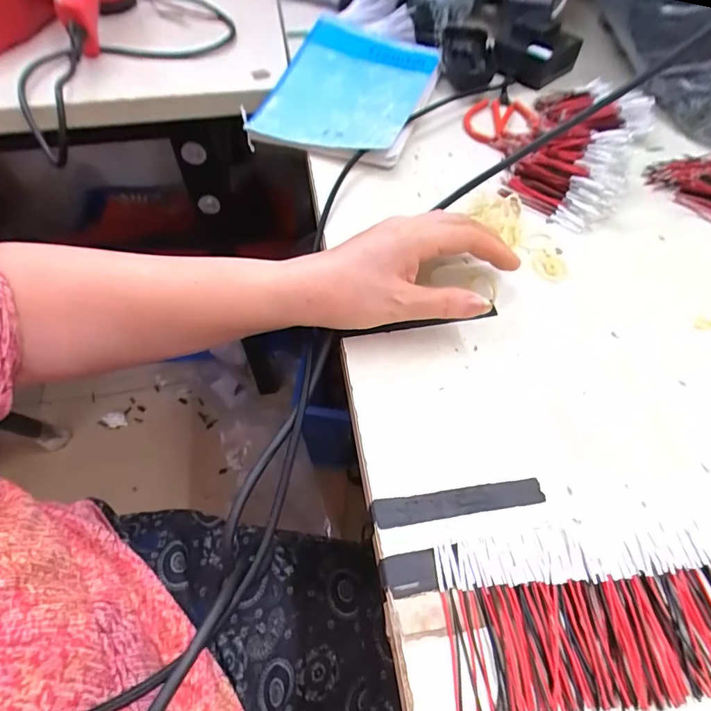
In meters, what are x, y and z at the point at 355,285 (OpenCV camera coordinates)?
(0.000, -0.043, 0.276)

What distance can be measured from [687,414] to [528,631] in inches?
7.03

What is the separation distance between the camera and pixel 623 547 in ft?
0.774

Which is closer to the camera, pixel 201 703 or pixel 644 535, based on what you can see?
pixel 644 535

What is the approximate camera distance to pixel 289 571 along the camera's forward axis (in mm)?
360

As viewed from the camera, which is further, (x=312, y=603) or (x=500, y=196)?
(x=500, y=196)

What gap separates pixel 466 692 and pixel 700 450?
20.1 centimetres

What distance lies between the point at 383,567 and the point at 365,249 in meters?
0.185

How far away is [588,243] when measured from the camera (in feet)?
1.231

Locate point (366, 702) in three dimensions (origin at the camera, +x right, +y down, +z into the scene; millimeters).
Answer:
(8, 250, 323)

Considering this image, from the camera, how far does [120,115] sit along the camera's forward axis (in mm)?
474

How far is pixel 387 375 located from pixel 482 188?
213mm

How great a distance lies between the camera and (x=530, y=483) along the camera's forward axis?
0.262 metres

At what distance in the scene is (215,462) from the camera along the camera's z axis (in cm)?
99.9

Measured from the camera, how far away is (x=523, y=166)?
408mm

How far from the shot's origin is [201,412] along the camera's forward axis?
1062 mm

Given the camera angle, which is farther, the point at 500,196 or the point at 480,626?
the point at 500,196

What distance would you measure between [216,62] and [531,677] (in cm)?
68.4

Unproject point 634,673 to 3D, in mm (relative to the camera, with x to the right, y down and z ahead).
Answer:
(131, 149, 210)

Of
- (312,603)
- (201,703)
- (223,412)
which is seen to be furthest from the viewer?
(223,412)

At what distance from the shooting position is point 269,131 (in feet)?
1.389

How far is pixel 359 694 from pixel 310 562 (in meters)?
0.098

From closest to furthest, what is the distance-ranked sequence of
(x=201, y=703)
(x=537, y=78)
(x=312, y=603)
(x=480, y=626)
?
1. (x=480, y=626)
2. (x=201, y=703)
3. (x=312, y=603)
4. (x=537, y=78)
